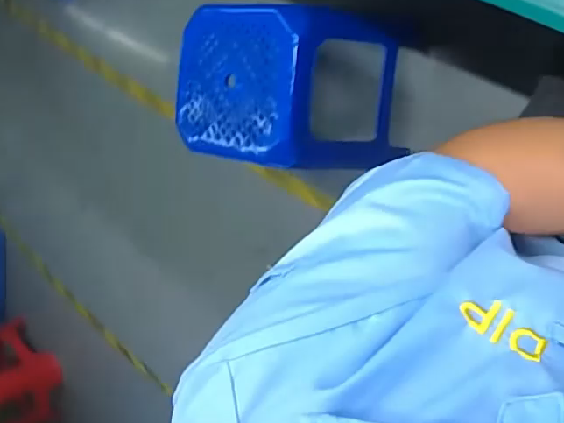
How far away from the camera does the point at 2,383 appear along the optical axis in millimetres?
1867

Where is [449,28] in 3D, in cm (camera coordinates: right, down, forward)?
(35.4, -39.7, 107.6)

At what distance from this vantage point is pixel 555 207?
31.6cm

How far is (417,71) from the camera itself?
113.7cm

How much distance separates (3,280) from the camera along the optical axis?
2196mm

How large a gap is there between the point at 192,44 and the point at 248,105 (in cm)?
15.6

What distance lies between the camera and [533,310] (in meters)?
0.246

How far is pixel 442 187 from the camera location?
316 millimetres

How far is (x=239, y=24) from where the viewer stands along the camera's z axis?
0.857m

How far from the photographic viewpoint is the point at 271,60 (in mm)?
847

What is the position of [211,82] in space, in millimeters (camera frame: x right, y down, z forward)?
(-126, -215, 906)

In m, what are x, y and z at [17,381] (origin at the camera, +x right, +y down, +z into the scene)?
(-1.105, 0.692, 1.924)

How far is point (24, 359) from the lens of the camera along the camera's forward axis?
2047 millimetres
